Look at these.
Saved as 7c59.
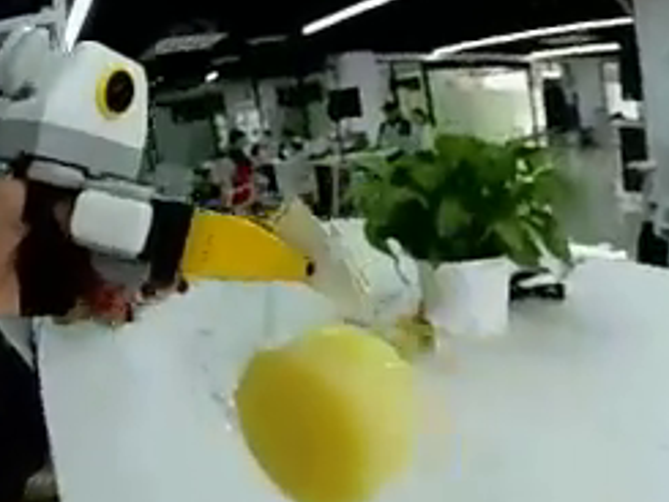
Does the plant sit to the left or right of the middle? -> right
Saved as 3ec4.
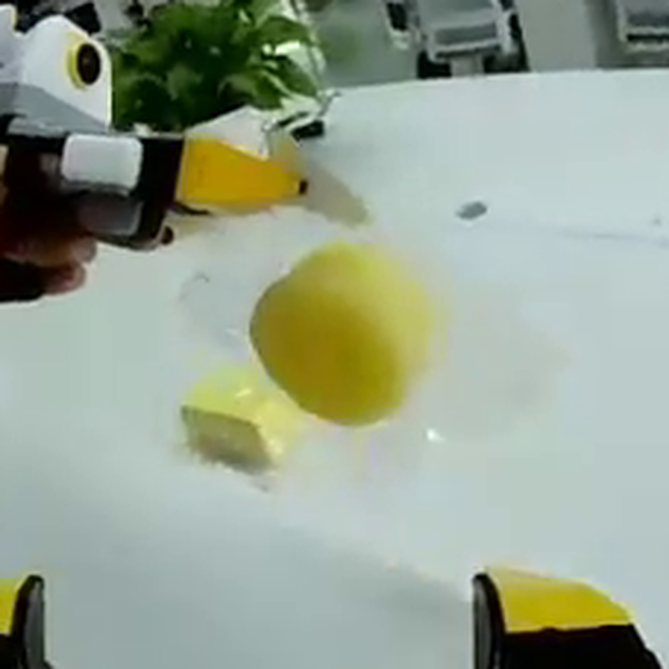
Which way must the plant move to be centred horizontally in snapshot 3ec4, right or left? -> right
